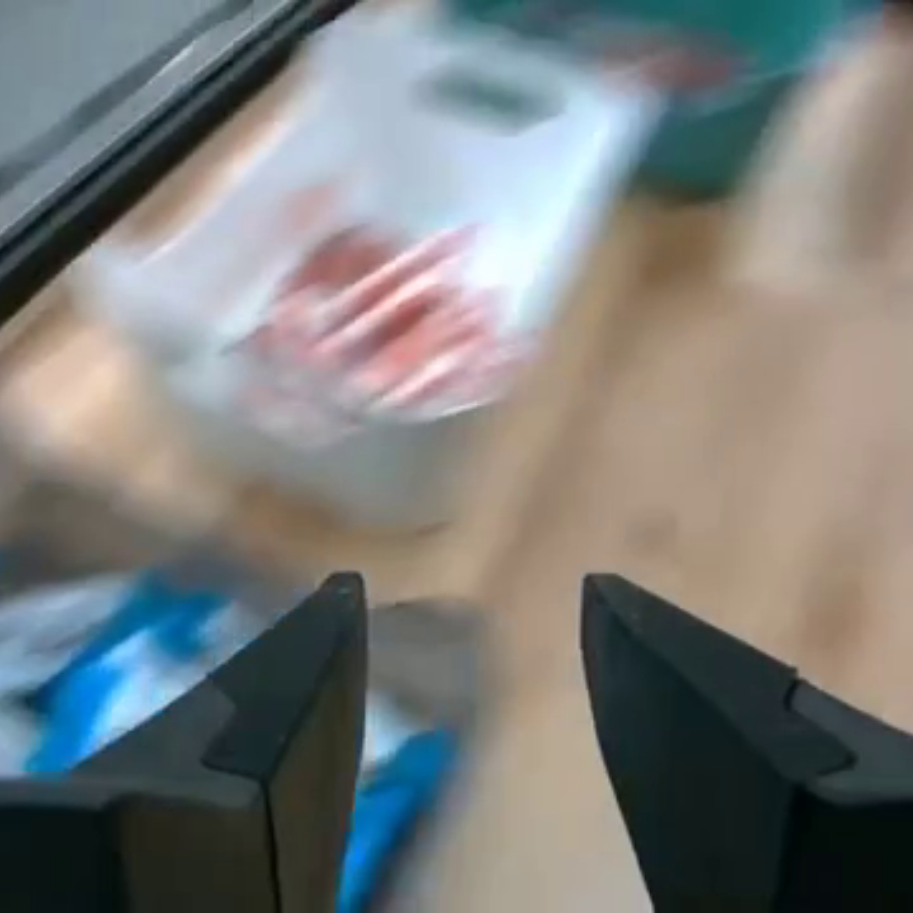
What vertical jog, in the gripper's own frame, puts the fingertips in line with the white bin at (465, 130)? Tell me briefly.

It's 0.071 metres up.

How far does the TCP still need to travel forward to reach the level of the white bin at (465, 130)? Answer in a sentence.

In the gripper's forward direction, the gap from the tips to the white bin at (465, 130) measures 0.301 metres.

